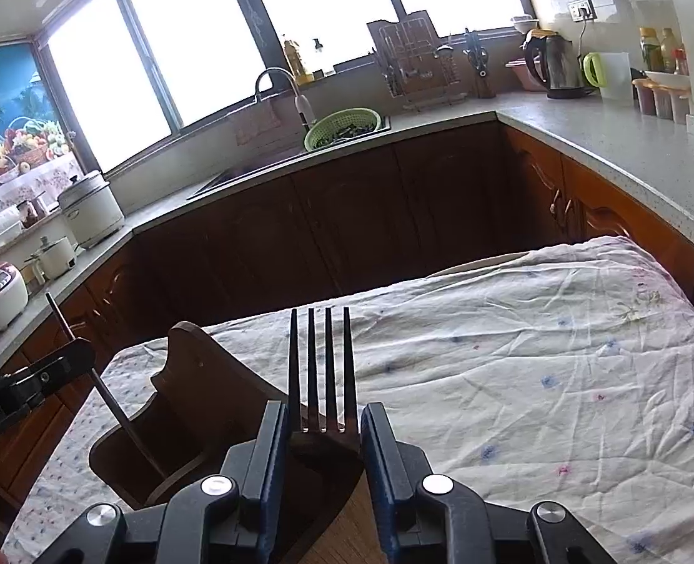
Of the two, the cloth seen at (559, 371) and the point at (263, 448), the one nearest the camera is the point at (263, 448).
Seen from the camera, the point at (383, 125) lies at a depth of 1.314 metres.
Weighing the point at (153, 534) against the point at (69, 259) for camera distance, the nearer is the point at (153, 534).
